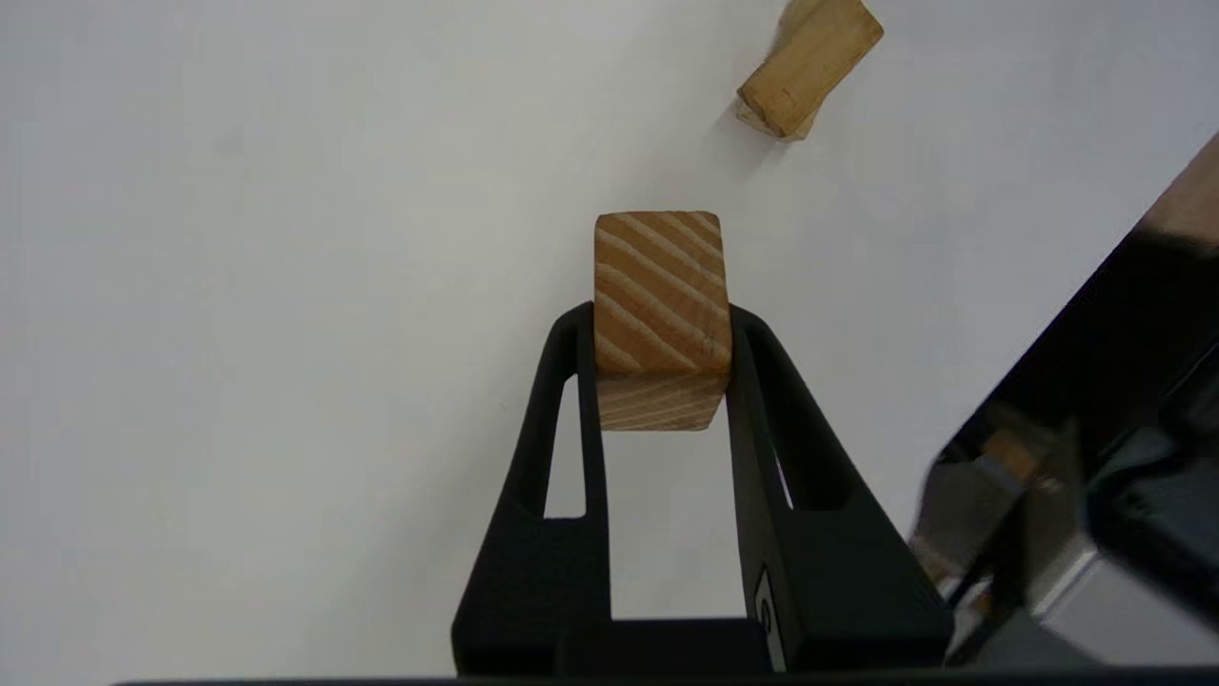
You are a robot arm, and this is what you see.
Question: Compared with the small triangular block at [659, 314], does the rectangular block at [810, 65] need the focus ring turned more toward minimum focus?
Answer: no

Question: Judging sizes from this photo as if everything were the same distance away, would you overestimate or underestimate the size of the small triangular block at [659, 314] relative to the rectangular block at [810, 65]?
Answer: overestimate

